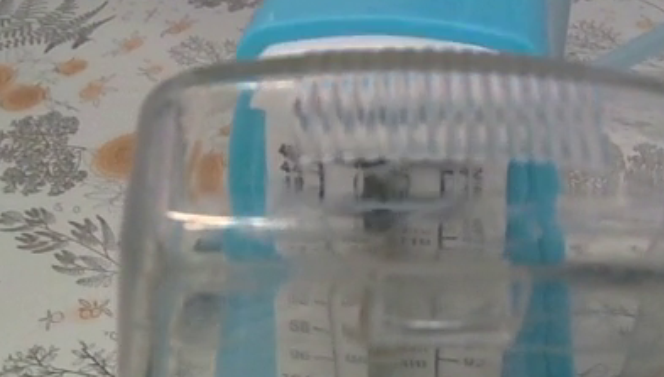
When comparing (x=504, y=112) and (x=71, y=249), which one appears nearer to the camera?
(x=504, y=112)

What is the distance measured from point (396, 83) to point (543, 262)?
2.2 cm

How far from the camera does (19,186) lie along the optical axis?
39.0 centimetres

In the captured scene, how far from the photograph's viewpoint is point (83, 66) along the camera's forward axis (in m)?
0.481

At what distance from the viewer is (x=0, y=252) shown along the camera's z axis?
35.2 cm

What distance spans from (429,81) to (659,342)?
0.112ft

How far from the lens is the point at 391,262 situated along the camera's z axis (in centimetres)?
6.9

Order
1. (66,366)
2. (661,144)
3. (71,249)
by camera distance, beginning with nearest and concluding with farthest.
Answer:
(661,144) → (66,366) → (71,249)

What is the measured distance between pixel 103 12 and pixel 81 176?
19.5 centimetres

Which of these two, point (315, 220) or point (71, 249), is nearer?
point (315, 220)

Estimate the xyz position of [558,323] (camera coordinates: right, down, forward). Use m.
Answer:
(0.022, 0.013, 0.070)

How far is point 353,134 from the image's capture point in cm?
6.9

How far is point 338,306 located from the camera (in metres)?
0.071

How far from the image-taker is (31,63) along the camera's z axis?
0.492 meters

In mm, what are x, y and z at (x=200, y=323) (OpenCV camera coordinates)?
(-13, 13, 72)

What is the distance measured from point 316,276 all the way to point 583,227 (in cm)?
2.6

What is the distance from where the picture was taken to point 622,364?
71 mm

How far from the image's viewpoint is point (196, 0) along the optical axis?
1.787ft

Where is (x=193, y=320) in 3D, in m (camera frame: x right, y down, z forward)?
(-0.014, 0.013, 0.072)

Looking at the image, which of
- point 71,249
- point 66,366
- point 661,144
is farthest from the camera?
point 71,249
